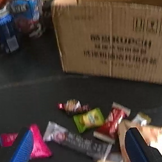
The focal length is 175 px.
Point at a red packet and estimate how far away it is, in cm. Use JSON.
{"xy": [112, 121], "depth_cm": 26.1}
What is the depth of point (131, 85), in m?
0.33
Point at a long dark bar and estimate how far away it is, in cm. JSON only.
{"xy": [79, 142], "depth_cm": 24.6}
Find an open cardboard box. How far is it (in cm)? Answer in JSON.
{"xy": [121, 38], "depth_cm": 27.6}
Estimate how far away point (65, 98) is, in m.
0.33
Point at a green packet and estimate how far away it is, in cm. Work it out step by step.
Location: (89, 118)
Opposite edges: (75, 124), (103, 115)
Apparent size = sqrt((103 - 75)**2 + (124 - 115)**2) = 29 px
Real size ~ 4.9 cm
Depth = focal length * real size / apparent size = 175 * 4.9 / 29 = 29.6 cm
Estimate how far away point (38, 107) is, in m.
0.32
